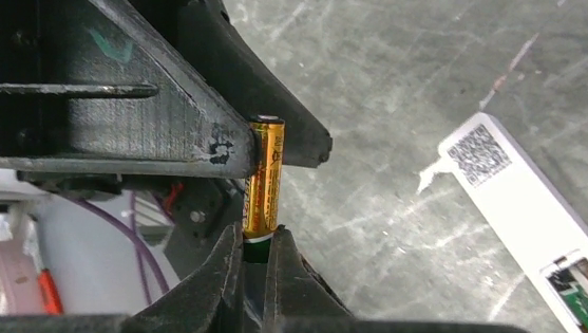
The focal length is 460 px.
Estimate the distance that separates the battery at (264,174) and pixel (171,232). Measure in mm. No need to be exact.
389 millimeters
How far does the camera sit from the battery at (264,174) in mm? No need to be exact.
129 millimeters
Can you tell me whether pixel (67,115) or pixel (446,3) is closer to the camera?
pixel (67,115)
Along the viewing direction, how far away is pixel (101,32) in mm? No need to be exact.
135 millimeters
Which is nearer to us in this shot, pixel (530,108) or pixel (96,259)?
pixel (530,108)
